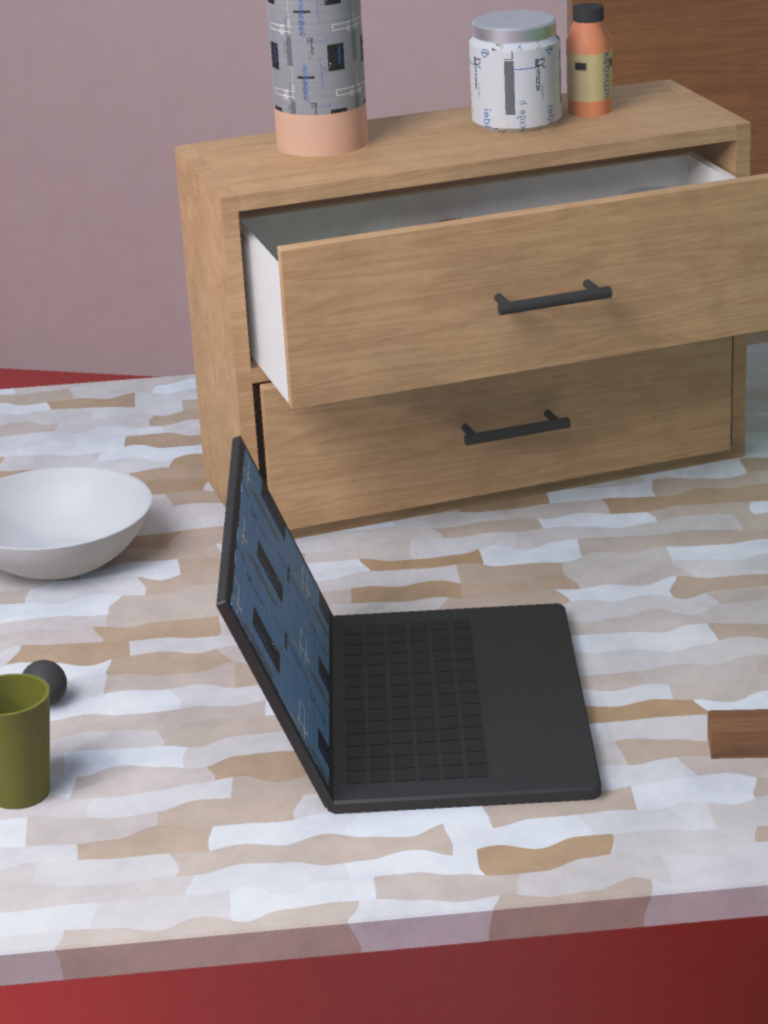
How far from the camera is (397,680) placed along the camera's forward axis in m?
1.92

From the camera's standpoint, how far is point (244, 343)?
83.14 inches

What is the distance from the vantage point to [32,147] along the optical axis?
196.03 inches

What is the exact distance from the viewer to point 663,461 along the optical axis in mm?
2290

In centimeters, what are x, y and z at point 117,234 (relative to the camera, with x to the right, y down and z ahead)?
(-58.6, -61.0, 501.4)

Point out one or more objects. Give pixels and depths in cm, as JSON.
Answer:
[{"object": "bottle", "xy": [589, 62], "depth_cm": 221.0}, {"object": "laptop", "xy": [402, 681], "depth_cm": 191.5}]

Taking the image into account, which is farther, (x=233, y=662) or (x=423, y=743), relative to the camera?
(x=233, y=662)

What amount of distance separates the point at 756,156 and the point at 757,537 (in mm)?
1293

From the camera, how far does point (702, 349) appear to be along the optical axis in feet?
7.39

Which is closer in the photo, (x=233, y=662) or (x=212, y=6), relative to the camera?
(x=233, y=662)

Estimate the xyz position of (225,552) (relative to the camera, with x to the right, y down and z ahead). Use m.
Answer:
(-0.122, 0.031, 1.753)

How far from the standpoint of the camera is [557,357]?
2085 mm

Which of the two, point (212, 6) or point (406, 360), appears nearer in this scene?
point (406, 360)

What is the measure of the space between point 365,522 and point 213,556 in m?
0.15

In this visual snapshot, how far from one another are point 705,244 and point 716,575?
30.3 centimetres

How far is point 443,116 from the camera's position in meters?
2.26

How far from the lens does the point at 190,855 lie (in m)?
1.72

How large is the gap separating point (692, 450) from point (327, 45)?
54.9cm
